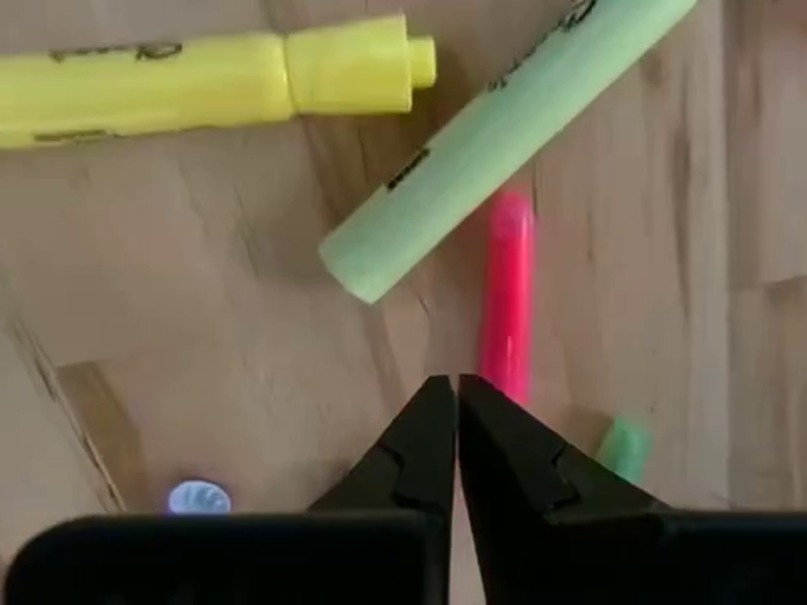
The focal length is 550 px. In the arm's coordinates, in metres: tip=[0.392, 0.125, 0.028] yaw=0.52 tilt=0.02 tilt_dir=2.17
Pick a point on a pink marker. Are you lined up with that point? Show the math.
Pink marker: at (506, 296)
Where the gripper would land: (449, 331)
Error right in the picture: about 0.013 m
Error up in the picture: about 0.011 m
Picture right, in the arm's axes = (cos(yaw), sin(yaw)) = (cos(0.52), sin(0.52)) = (0.868, 0.497)
Picture up, in the arm's axes = (-sin(yaw), cos(yaw)) = (-0.497, 0.868)
Move = error right * picture right + error up * picture up = 0.013 * (0.868, 0.497) + 0.011 * (-0.497, 0.868) = (0.006, 0.016) m
Target = tip + move = (0.392, 0.125) + (0.006, 0.016) = (0.398, 0.141) m
Distance to move = sqrt(0.006^2 + 0.016^2) = 0.017 m
Lined up (within 0.02 m)? 0.017 < 0.02, so yes
